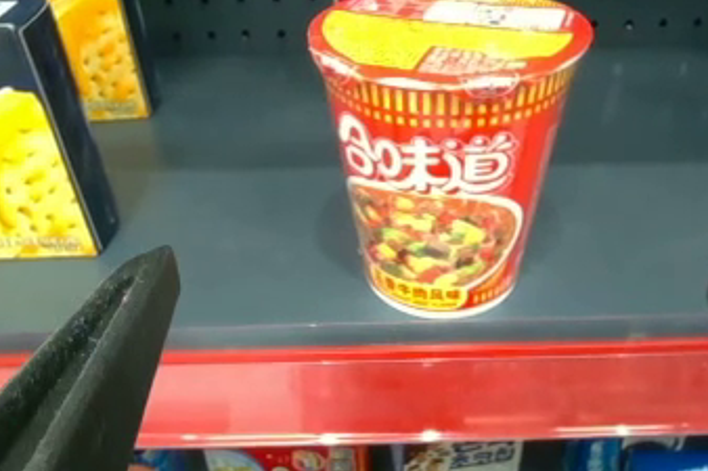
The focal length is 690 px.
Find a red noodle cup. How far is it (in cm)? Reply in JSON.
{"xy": [447, 59], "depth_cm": 19.9}
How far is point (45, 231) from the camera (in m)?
0.279
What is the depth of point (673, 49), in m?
0.455
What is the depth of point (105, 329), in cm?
10.3
